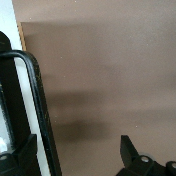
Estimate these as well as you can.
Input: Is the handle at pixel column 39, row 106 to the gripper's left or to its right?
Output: Looks like left.
